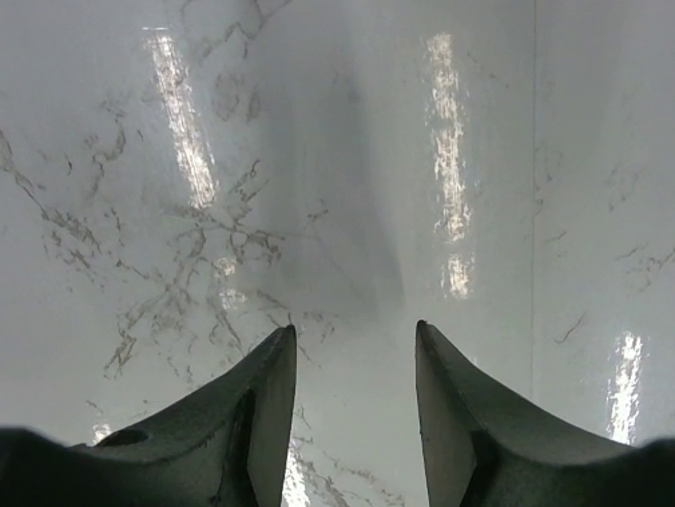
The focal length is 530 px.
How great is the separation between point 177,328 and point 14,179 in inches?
2.36

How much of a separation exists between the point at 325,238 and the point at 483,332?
0.203 ft

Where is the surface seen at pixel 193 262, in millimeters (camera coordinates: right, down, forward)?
(-42, 3, 155)

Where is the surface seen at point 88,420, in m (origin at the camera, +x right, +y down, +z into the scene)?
(-0.084, 0.056, 0.176)

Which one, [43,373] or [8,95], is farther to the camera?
[43,373]

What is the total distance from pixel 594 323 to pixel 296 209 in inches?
4.18

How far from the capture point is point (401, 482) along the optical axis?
0.197 metres

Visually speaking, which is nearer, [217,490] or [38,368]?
[217,490]

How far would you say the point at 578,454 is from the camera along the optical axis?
6.4 centimetres

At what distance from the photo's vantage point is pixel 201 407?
0.089 metres

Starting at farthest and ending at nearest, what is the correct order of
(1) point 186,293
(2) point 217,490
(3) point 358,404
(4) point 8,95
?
(3) point 358,404
(1) point 186,293
(4) point 8,95
(2) point 217,490

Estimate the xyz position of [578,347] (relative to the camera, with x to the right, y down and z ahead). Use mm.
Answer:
(83, 32, 175)

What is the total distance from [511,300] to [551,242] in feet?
0.073

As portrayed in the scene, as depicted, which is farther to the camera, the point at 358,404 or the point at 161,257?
the point at 358,404

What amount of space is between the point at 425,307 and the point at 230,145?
0.250 ft

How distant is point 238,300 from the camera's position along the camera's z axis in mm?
161

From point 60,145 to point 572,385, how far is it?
0.178 m

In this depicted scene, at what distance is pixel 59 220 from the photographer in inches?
5.81

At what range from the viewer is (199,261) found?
0.508ft

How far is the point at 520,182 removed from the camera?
5.89 inches

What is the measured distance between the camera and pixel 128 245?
0.498 feet

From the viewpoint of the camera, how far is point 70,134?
5.45 inches

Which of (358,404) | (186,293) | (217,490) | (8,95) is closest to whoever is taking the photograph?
(217,490)
